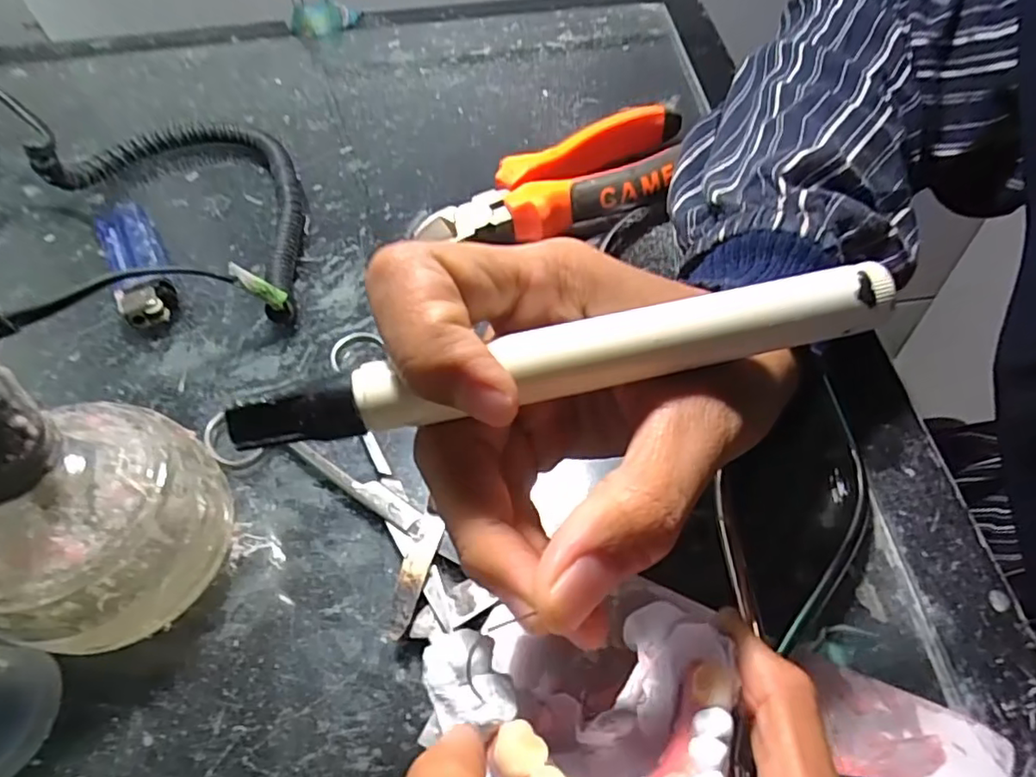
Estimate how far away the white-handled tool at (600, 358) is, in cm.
13.1
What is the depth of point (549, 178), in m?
0.285
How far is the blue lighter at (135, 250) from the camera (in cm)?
29.3
